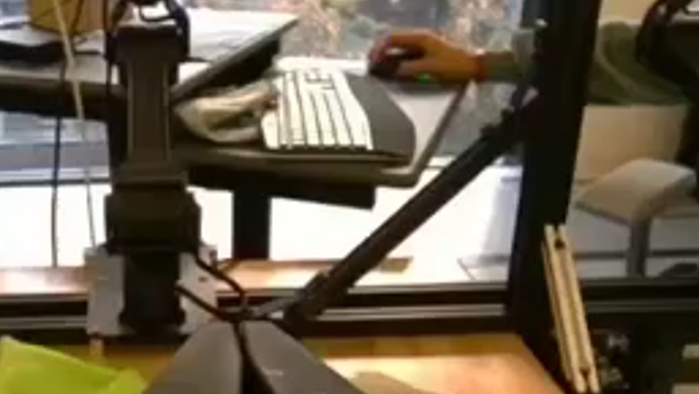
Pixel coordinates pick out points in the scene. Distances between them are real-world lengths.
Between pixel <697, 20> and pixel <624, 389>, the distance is 46.6 centimeters.
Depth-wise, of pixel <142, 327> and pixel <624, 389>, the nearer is pixel <142, 327>.
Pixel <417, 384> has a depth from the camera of 79.8 centimeters.
